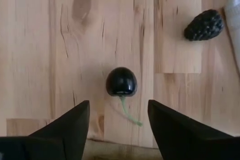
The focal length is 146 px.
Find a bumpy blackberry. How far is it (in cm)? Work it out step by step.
Pixel: (203, 25)
Opposite edges: (196, 16), (210, 38)
Apparent span = √((210 - 196)² + (38 - 16)²) = 26 px
True span ≈ 2.2 cm
Distance from the camera = focal length · true span / apparent span = 146 · 2.2 / 26 = 12.4 cm
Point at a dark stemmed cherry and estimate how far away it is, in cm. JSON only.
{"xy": [121, 82], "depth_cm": 11.2}
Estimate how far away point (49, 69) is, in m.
0.127
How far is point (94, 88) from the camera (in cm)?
12.8
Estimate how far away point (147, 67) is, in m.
0.128
